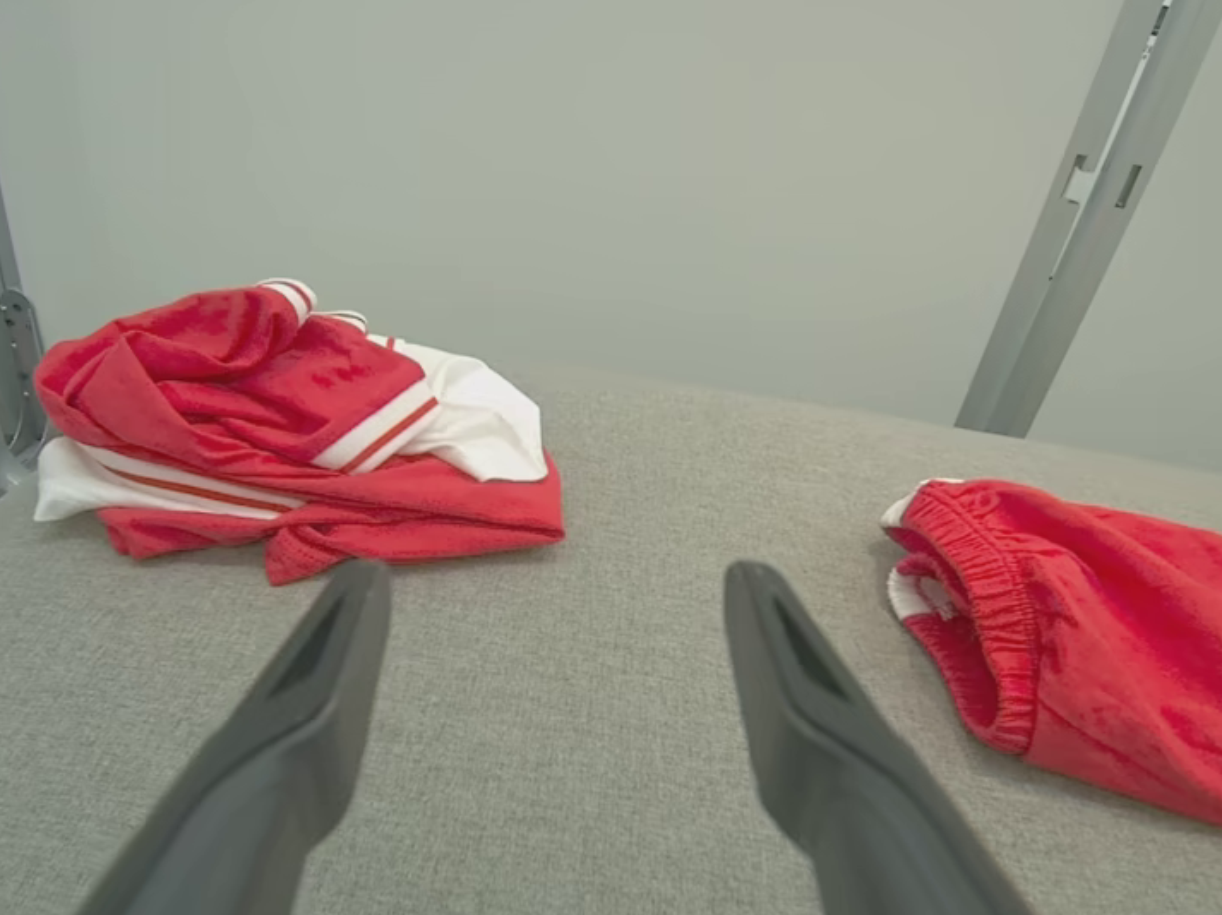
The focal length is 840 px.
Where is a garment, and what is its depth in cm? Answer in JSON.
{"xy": [290, 429], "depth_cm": 34.0}
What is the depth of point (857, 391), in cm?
81.4
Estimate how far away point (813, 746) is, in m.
0.079
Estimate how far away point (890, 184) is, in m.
0.713
